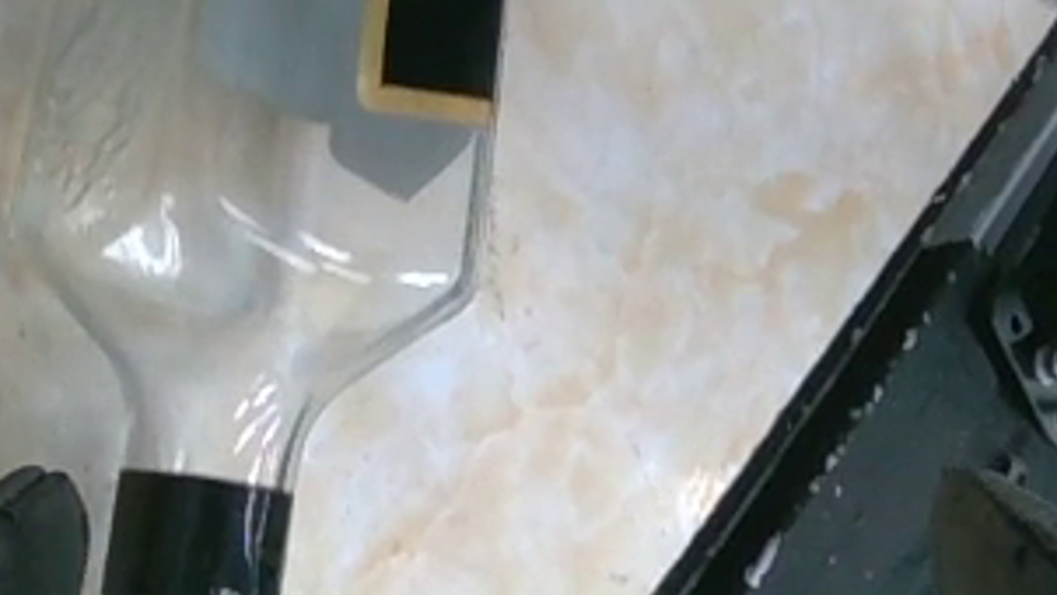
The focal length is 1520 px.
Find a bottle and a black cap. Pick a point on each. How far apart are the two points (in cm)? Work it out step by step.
Bottle: pixel (264, 99), depth ≈ 23.9 cm
Black cap: pixel (201, 533), depth ≈ 24.1 cm
Gap in the image plane ≈ 6.9 cm
Depth gap = 24.1 − 23.9 = 0.2 cm
Total distance = √(gap in the image plane² + depth gap²) = √(6.9² + 0.2²) = 6.9 cm
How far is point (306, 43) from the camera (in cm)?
24.1
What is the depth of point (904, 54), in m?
0.468
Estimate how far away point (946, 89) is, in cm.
48.3
